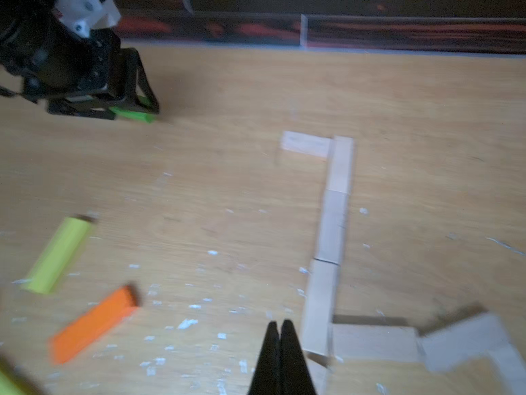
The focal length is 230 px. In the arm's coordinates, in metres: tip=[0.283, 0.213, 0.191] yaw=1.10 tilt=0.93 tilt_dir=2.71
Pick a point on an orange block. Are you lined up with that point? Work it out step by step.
Orange block: at (93, 324)
Spot straight below the gripper: (285, 329)
Offset right in the picture ≈ -0.217 m
Offset up in the picture ≈ 0.003 m
Picture right, in the arm's axes = (cos(yaw), sin(yaw)) = (cos(1.10), sin(1.10)) = (0.454, 0.891)
Picture up, in the arm's axes = (-sin(yaw), cos(yaw)) = (-0.891, 0.454)
Move = offset right × picture right + offset up × picture up = -0.217 × (0.454, 0.891) + 0.003 × (-0.891, 0.454) = (-0.101, -0.192) m
New position = tip + move = (0.283, 0.213) + (-0.101, -0.192) = (0.182, 0.021) m
Length of the move = √((-0.101)² + (-0.192)²) = 0.217 m
Lined up (within 0.02 m)? 0.217 ≥ 0.02, so no
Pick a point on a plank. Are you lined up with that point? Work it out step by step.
Plank: at (365, 343)
Spot straight below the gripper: (285, 329)
Offset right in the picture ≈ 0.085 m
Offset up in the picture ≈ -0.012 m
Picture right, in the arm's axes = (cos(yaw), sin(yaw)) = (cos(1.10), sin(1.10)) = (0.454, 0.891)
Picture up, in the arm's axes = (-sin(yaw), cos(yaw)) = (-0.891, 0.454)
Move = offset right × picture right + offset up × picture up = 0.085 × (0.454, 0.891) + (-0.012) × (-0.891, 0.454) = (0.049, 0.070) m
New position = tip + move = (0.283, 0.213) + (0.049, 0.070) = (0.332, 0.283) m
Length of the move = √(0.049² + 0.070²) = 0.085 m
Lined up (within 0.02 m)? 0.085 ≥ 0.02, so no
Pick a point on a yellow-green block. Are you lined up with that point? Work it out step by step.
Yellow-green block: at (57, 256)
Spot straight below the gripper: (285, 329)
Offset right in the picture ≈ -0.297 m
Offset up in the picture ≈ 0.077 m
Picture right, in the arm's axes = (cos(yaw), sin(yaw)) = (cos(1.10), sin(1.10)) = (0.454, 0.891)
Picture up, in the arm's axes = (-sin(yaw), cos(yaw)) = (-0.891, 0.454)
Move = offset right × picture right + offset up × picture up = -0.297 × (0.454, 0.891) + 0.077 × (-0.891, 0.454) = (-0.203, -0.230) m
New position = tip + move = (0.283, 0.213) + (-0.203, -0.230) = (0.080, -0.017) m
Length of the move = √((-0.203)² + (-0.230)²) = 0.307 m
Lined up (within 0.02 m)? 0.307 ≥ 0.02, so no
